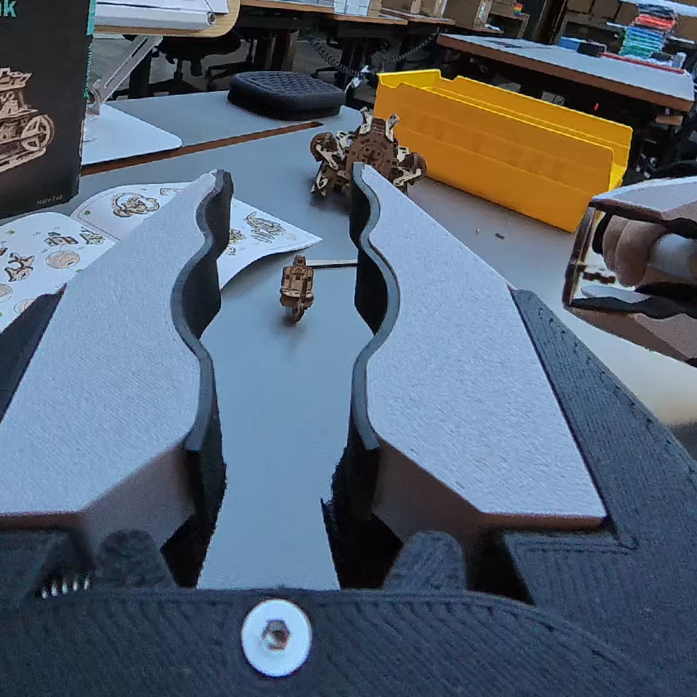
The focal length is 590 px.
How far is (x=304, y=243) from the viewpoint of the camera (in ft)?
1.55

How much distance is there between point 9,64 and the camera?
1.062ft

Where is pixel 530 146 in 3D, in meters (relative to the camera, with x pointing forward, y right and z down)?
(0.633, 0.198, -0.227)

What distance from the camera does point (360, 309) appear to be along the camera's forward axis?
0.374 ft

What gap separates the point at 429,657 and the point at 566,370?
0.142 ft

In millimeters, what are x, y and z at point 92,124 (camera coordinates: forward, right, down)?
(568, -271, -239)

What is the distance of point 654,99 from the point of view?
5.332 feet

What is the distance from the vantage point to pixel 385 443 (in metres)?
0.07

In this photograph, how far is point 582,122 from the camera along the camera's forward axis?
2.568 ft

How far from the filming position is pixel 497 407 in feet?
0.26

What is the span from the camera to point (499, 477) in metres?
0.07

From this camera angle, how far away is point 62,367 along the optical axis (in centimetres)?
8.0

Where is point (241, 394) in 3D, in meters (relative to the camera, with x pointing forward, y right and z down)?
(0.317, -0.057, 0.020)

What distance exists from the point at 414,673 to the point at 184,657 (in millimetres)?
19
